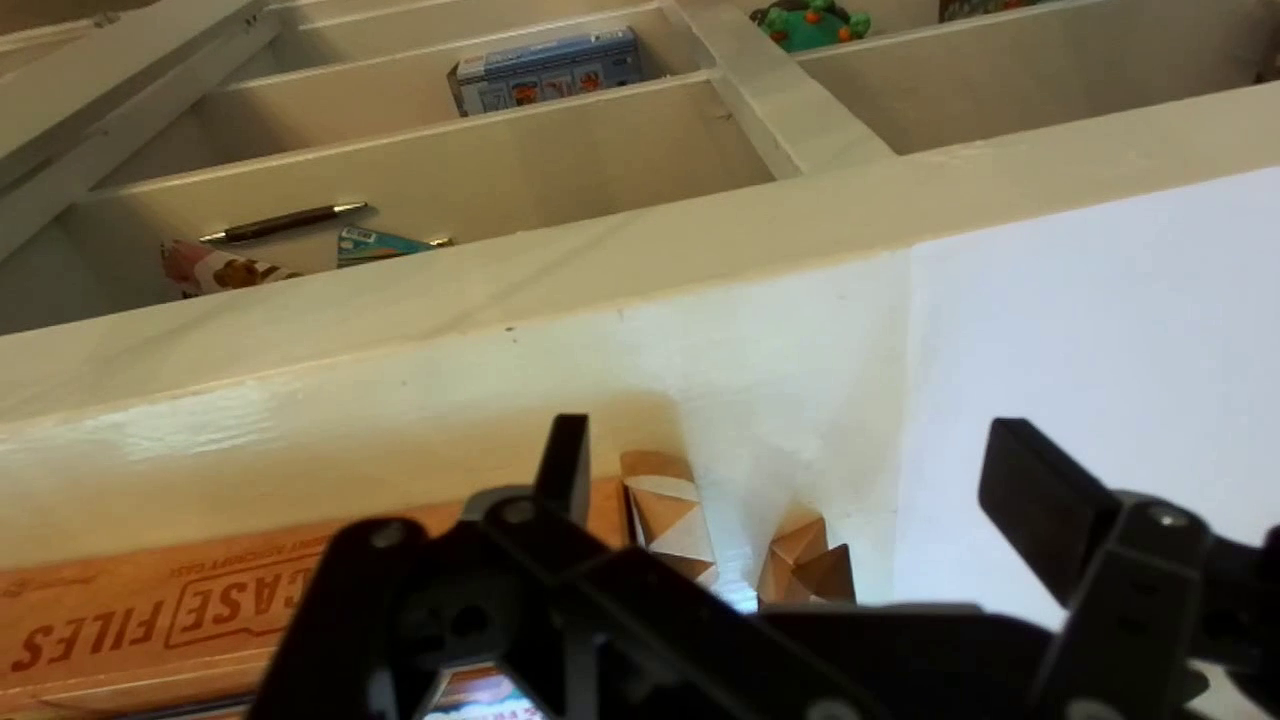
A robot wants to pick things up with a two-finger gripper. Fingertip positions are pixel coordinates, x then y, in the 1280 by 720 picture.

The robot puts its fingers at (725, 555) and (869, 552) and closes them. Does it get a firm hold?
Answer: Yes

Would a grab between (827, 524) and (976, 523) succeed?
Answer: No

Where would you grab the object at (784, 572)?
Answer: [[740, 543], [866, 539]]

